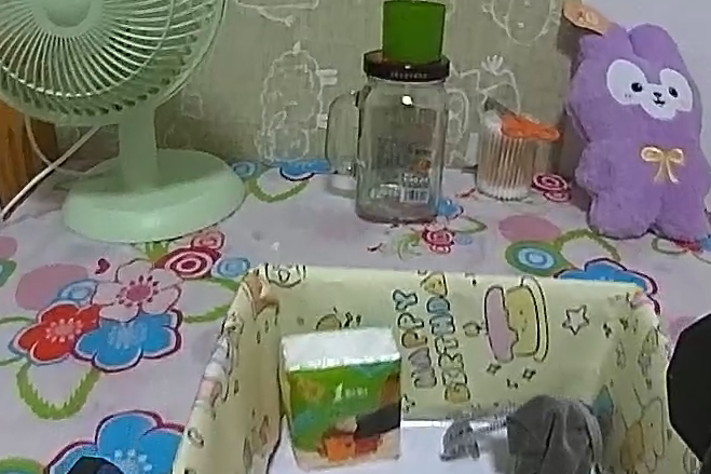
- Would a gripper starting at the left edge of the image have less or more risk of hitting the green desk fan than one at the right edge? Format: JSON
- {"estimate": "more"}
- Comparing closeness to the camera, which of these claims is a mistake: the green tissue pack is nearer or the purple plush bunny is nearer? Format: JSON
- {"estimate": "the purple plush bunny is nearer"}
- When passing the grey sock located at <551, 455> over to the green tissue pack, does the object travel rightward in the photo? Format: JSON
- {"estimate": "no"}
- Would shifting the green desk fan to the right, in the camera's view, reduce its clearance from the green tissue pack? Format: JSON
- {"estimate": "yes"}
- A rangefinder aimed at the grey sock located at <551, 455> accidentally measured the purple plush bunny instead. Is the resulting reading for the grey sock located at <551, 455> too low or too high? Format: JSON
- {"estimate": "too high"}
